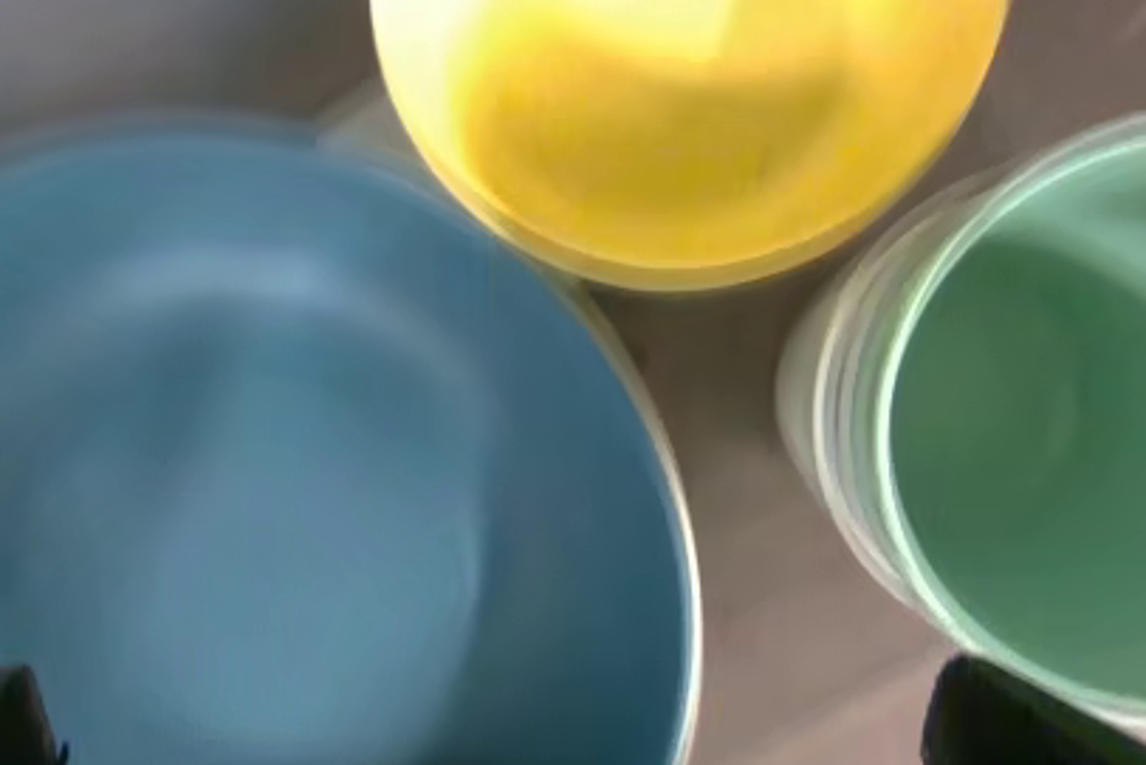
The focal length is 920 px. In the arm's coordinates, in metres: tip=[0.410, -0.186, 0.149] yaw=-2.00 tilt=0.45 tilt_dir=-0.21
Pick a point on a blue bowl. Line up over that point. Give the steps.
Blue bowl: at (193, 441)
Spot straight below the gripper: (551, 525)
Error right in the image ≈ -0.090 m
Error up in the image ≈ 0.017 m
Image right, in the arm's axes = (cos(yaw), sin(yaw)) = (cos(-2.00), sin(-2.00)) = (-0.416, -0.909)
Image up, in the arm's axes = (-sin(yaw), cos(yaw)) = (0.909, -0.416)
Move = error right · image right + error up · image up = -0.090 · (-0.416, -0.909) + 0.017 · (0.909, -0.416) = (0.053, 0.075) m
Goal = tip + move = (0.410, -0.186) + (0.053, 0.075) = (0.463, -0.111) m
Length of the move = √(0.053² + 0.075²) = 0.092 m
Already lined up (within 0.02 m)? 0.092 ≥ 0.02, so no
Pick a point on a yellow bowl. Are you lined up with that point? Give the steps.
Yellow bowl: at (687, 46)
Spot straight below the gripper: (551, 525)
Error right in the image ≈ 0.032 m
Error up in the image ≈ 0.116 m
Image right, in the arm's axes = (cos(yaw), sin(yaw)) = (cos(-2.00), sin(-2.00)) = (-0.416, -0.909)
Image up, in the arm's axes = (-sin(yaw), cos(yaw)) = (0.909, -0.416)
Move = error right · image right + error up · image up = 0.032 · (-0.416, -0.909) + 0.116 · (0.909, -0.416) = (0.092, -0.077) m
Goal = tip + move = (0.410, -0.186) + (0.092, -0.077) = (0.502, -0.263) m
Length of the move = √(0.092² + (-0.077)²) = 0.120 m
Lined up (within 0.02 m)? 0.120 ≥ 0.02, so no
